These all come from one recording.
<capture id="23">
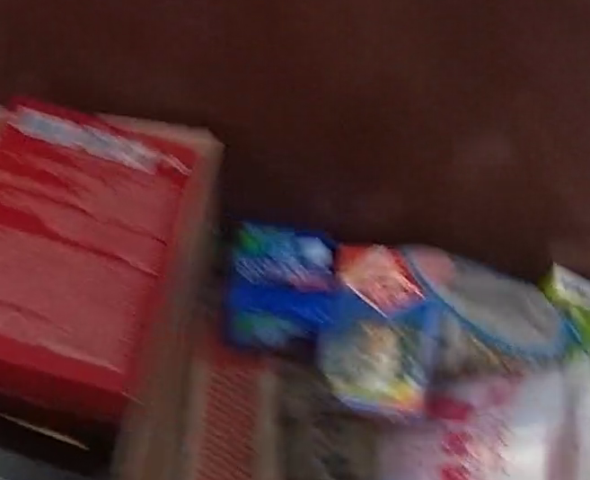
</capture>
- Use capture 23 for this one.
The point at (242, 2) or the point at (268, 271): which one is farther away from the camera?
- The point at (268, 271).
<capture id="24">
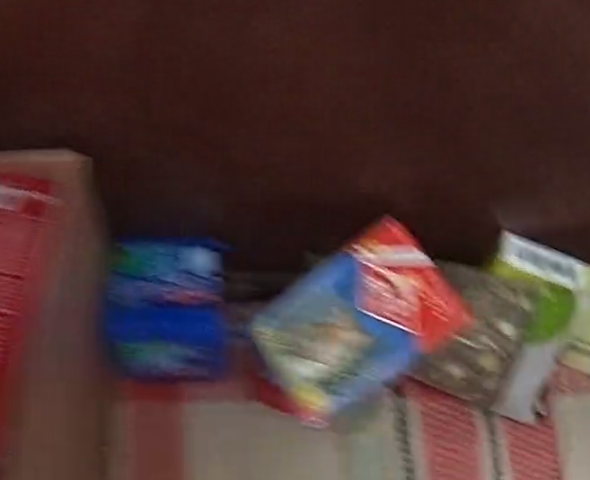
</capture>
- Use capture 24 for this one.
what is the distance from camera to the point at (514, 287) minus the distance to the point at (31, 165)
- 1.9 inches.
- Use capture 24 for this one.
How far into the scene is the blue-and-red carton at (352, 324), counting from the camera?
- 9.6 inches.
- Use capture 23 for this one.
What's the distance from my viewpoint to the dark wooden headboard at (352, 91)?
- 8.7 inches.
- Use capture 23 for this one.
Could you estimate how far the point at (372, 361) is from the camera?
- 10.4 inches.
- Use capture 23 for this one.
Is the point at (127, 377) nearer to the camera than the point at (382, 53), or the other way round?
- The point at (127, 377).
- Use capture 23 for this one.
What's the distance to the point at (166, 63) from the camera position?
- 8.7 inches.
